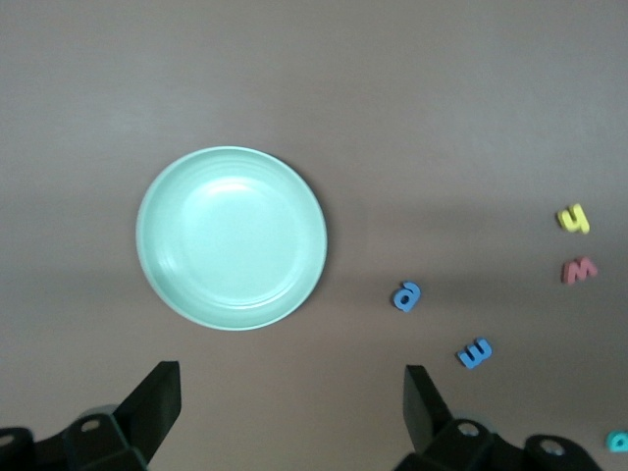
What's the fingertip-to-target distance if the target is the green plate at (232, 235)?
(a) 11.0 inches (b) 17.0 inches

(a)

